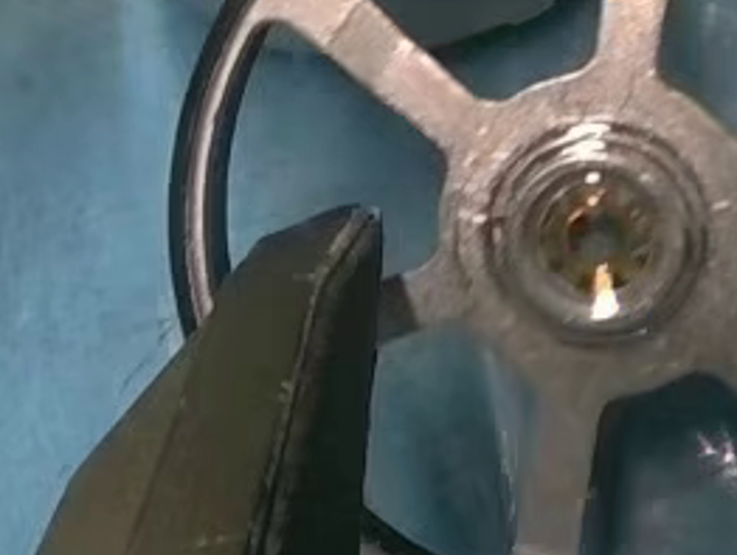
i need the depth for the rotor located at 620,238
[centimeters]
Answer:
10.0 centimeters
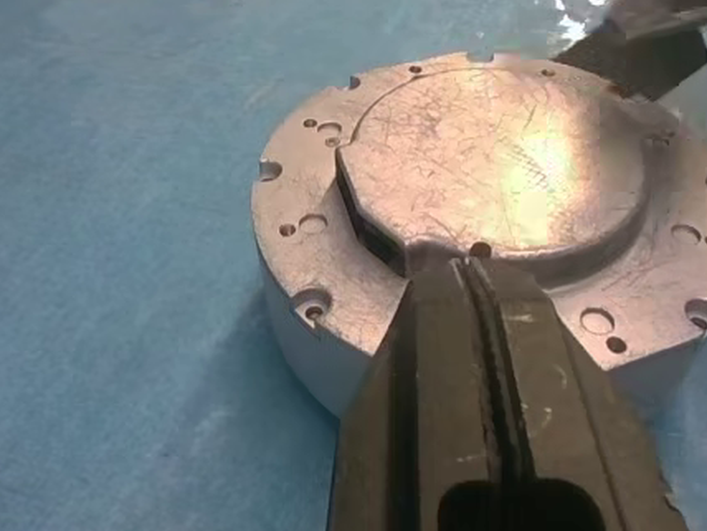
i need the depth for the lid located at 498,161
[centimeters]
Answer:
12.3 centimeters
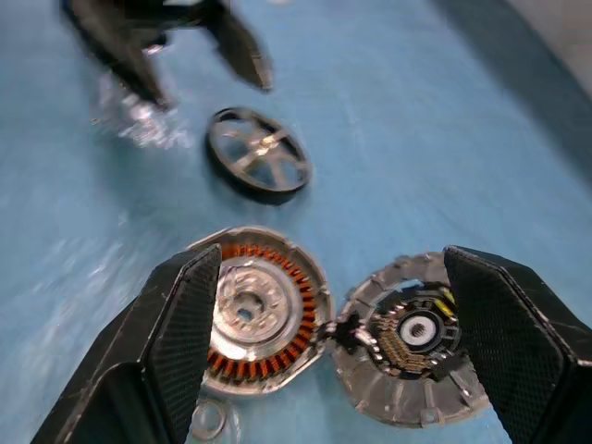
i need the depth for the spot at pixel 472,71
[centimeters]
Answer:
47.7 centimeters
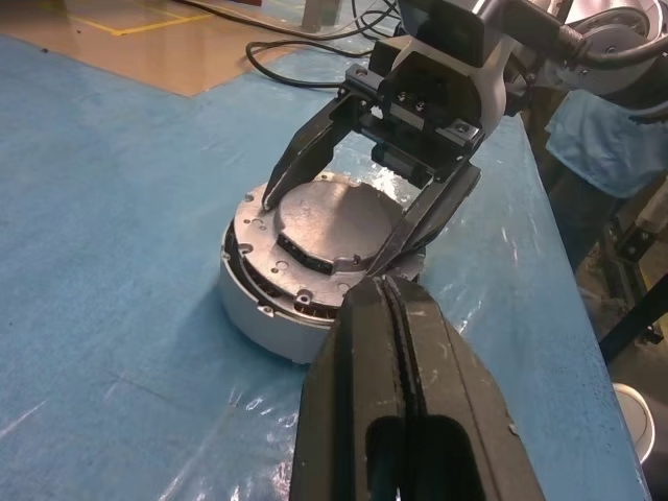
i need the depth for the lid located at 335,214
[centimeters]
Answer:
19.6 centimeters
